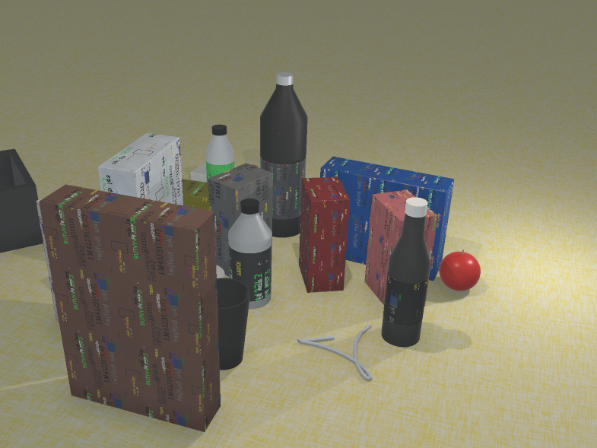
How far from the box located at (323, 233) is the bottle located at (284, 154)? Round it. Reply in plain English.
The straight-line distance between the bottle located at (284, 154) and the box located at (323, 233) is 0.2 m.
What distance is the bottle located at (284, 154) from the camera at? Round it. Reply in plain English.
The bottle located at (284, 154) appears at a camera distance of 1.2 m.
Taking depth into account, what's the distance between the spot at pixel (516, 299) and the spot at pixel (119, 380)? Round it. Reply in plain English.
The estimated distance from the spot at pixel (119, 380) to the spot at pixel (516, 299) is 0.7 m.
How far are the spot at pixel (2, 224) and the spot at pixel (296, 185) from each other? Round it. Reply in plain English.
A straight line from the spot at pixel (2, 224) to the spot at pixel (296, 185) would be 0.5 m long.
